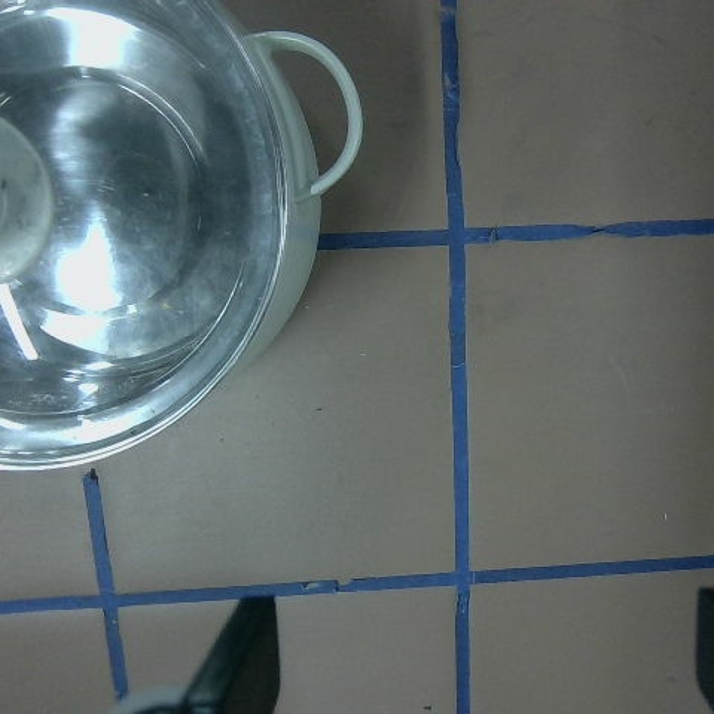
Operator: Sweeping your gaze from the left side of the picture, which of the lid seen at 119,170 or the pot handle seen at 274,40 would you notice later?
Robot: the pot handle
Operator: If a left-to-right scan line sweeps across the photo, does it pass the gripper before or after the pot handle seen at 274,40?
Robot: after
